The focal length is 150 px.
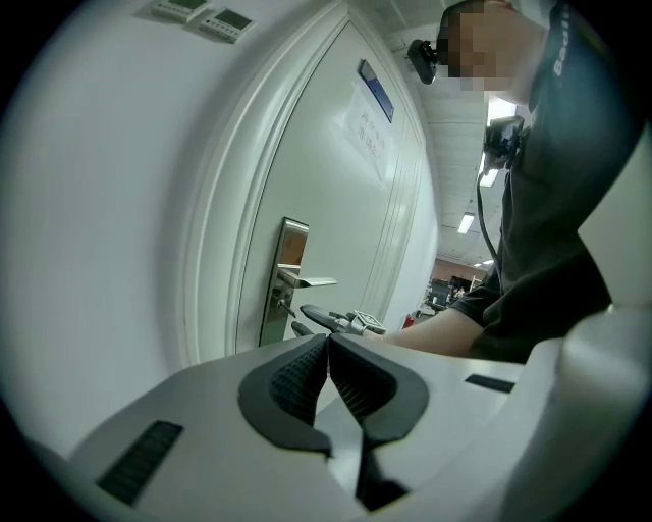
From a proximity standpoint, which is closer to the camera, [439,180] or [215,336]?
[215,336]

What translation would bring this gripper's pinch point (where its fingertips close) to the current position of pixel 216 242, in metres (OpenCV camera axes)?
(-0.184, -0.082, 0.105)

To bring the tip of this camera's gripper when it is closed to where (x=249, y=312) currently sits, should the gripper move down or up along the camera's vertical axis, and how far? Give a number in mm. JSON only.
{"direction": "down", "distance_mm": 62}

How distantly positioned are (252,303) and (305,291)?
6.11 inches

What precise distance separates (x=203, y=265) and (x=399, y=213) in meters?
0.92

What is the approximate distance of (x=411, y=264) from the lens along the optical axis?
1.44m

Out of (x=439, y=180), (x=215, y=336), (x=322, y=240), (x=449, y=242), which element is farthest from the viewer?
(x=449, y=242)

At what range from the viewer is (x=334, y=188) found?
0.41 metres

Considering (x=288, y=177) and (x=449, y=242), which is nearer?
(x=288, y=177)

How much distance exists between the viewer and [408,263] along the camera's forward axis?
1308mm

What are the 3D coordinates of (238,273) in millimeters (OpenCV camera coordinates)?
(-167, 26, 270)

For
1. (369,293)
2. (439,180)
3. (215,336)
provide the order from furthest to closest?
1. (439,180)
2. (369,293)
3. (215,336)

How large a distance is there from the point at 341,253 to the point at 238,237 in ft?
1.08

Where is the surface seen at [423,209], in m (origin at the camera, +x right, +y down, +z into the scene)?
(0.974, -0.511, 1.359)

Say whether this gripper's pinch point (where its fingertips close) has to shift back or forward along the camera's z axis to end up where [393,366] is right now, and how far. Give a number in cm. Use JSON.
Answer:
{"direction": "back", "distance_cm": 4.8}

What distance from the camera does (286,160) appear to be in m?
0.28

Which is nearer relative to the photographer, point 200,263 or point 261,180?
point 200,263

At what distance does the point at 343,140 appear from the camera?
1.233ft

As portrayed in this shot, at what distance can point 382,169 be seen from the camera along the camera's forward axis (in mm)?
569

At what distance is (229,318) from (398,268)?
990mm

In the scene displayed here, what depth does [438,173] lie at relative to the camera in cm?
177.6

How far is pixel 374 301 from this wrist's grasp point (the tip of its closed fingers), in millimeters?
816

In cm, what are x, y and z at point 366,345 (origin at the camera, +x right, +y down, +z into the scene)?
(2.5, 5.3, 8.7)

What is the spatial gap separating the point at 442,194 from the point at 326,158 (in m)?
2.93

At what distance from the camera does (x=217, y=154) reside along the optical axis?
0.558 ft

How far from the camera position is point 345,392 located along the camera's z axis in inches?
3.24

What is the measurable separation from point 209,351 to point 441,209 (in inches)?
154.85
